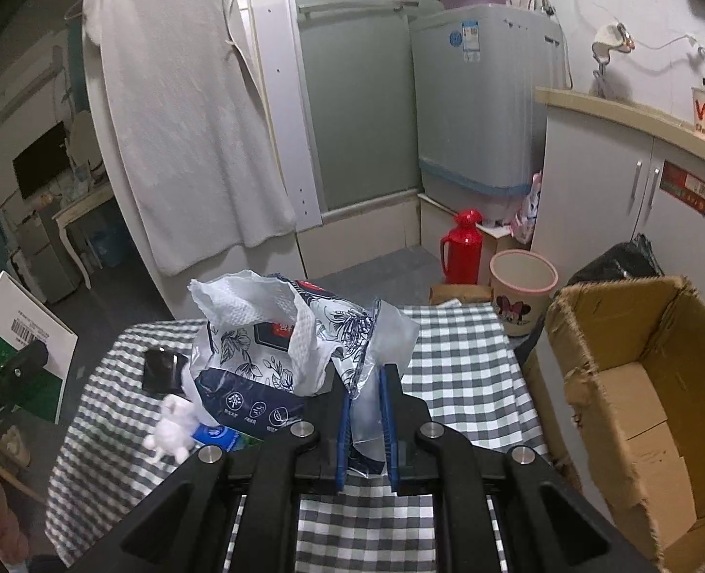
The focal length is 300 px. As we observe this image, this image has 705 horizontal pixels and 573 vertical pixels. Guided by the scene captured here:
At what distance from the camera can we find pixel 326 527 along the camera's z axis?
178mm

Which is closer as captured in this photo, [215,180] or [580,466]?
[580,466]

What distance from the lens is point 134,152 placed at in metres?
0.700

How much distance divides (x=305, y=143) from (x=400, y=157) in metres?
0.425

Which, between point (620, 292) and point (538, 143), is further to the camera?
point (538, 143)

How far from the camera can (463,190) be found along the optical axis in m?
1.009

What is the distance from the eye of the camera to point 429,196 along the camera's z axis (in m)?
1.246

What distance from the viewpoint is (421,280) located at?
125.0 centimetres

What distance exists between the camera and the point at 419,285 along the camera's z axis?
123.2cm

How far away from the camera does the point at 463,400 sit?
25.4cm

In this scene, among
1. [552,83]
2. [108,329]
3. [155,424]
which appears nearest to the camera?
[155,424]

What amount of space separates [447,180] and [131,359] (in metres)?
1.131

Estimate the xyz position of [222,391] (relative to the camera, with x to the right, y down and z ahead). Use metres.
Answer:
(-0.064, 0.050, 0.130)

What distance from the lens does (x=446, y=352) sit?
0.299 m

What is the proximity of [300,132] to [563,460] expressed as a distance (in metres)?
1.152

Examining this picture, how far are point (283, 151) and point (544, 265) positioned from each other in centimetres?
100.0

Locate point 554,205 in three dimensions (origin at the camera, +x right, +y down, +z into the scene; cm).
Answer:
(62.8, -25.8, 76.2)

